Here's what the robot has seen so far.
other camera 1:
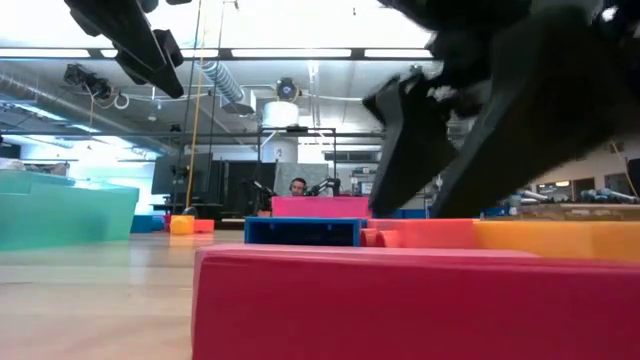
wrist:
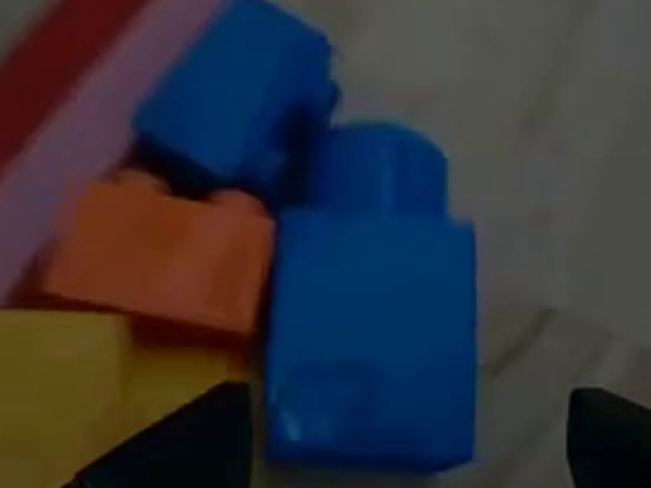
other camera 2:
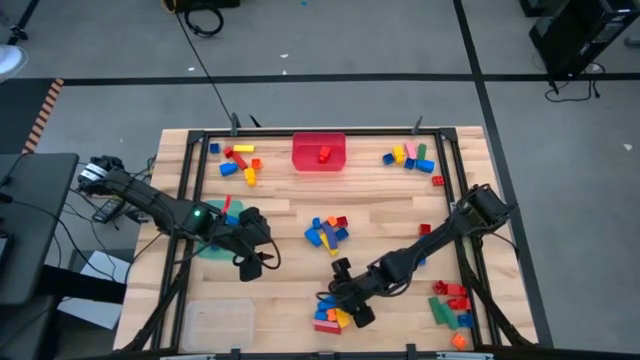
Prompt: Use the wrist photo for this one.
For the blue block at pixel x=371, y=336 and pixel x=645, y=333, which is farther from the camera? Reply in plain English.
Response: Pixel x=645, y=333 is farther.

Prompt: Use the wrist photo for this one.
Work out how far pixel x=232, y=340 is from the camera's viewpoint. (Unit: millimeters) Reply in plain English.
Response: 113 millimeters, roughly.

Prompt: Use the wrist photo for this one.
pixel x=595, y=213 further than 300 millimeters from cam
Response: no

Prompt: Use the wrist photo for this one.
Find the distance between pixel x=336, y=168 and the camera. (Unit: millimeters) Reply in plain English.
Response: 124 millimeters from the camera.

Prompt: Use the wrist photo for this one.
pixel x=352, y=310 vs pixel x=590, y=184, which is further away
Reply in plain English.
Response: I think pixel x=590, y=184.

